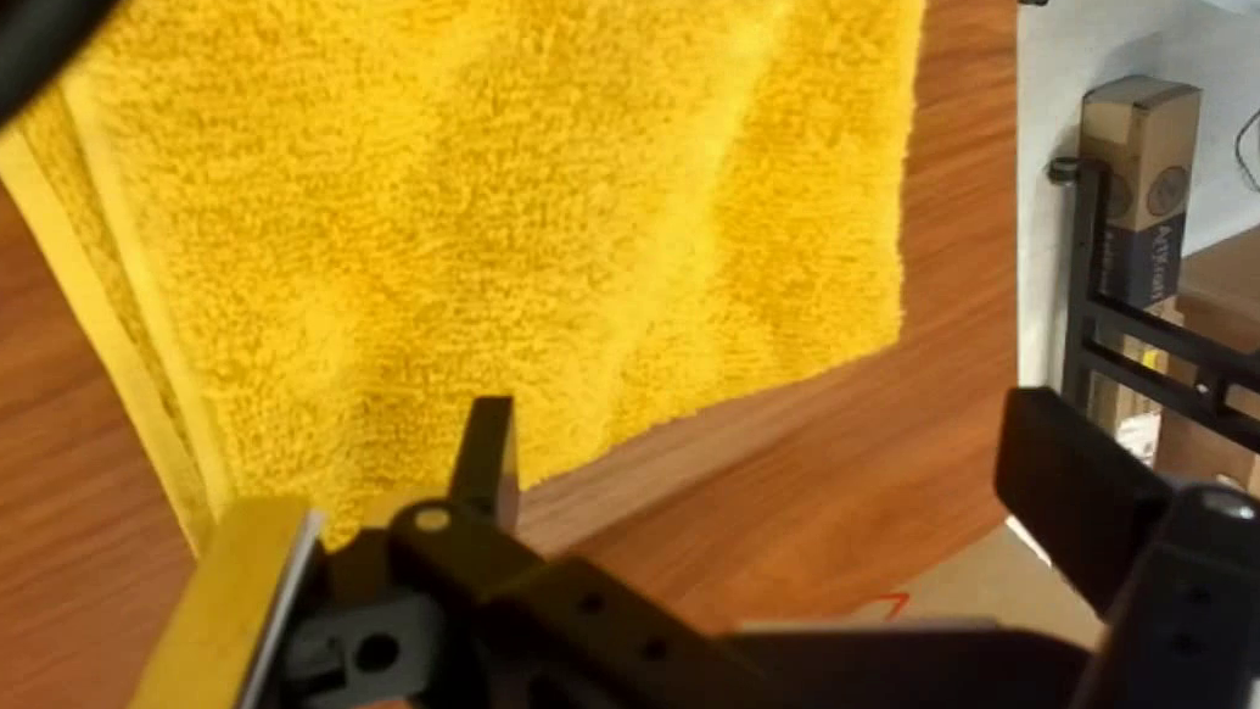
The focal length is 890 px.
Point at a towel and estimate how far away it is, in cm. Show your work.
Pixel: (511, 150)
Edge pixels: (22, 215), (901, 215)
Span in pixels = 901 − 22 = 879 px
Actual span ≈ 18.8 cm
Depth = focal length × actual span / span in pixels = 890 × 18.8 / 879 = 19.0 cm
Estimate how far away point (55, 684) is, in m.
0.191
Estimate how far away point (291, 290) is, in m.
0.176
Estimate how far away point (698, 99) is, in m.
0.190
